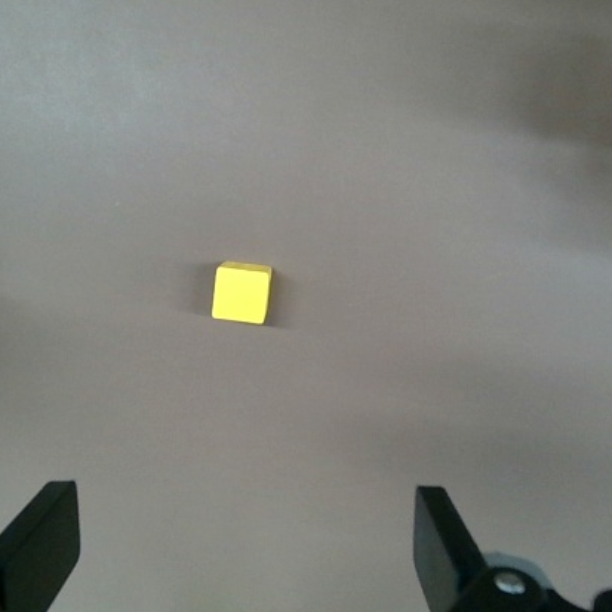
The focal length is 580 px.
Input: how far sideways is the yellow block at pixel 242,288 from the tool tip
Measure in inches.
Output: left by 1.2 in
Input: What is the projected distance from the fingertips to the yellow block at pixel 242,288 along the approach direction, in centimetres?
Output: 37.9 cm
